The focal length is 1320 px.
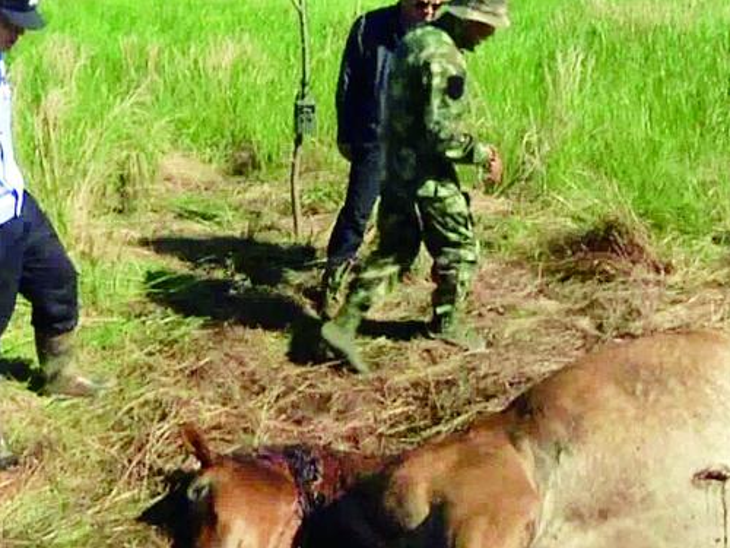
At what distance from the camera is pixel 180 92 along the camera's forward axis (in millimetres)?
8985

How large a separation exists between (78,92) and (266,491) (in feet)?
17.2

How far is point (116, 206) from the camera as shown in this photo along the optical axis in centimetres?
728

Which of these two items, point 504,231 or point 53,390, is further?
point 504,231

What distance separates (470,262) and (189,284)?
4.92 feet

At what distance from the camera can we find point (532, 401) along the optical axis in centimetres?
351

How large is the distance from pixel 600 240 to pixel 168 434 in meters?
2.50

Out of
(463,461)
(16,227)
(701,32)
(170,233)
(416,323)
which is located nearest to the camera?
(463,461)

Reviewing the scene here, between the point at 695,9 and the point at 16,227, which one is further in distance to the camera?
the point at 695,9

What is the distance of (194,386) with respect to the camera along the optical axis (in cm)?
488

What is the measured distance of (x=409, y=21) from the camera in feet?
18.6

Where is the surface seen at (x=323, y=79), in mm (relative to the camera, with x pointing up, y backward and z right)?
(1322, -9008, -283)

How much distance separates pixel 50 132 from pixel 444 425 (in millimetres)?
3297

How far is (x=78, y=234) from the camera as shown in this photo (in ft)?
20.6

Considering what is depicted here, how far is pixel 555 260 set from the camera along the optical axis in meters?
6.08

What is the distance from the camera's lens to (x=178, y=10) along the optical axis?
43.7 ft

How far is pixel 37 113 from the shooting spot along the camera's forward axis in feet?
24.2

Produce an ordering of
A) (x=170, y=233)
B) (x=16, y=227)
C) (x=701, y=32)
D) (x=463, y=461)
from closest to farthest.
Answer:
(x=463, y=461) → (x=16, y=227) → (x=170, y=233) → (x=701, y=32)

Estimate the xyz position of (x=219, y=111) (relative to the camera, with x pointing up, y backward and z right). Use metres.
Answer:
(1.05, -8.62, -0.95)

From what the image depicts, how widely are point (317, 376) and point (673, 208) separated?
88.8 inches

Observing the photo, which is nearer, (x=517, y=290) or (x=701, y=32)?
(x=517, y=290)

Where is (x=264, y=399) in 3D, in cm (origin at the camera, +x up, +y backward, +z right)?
(-45, -478, -36)

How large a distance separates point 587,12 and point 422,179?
24.4 ft
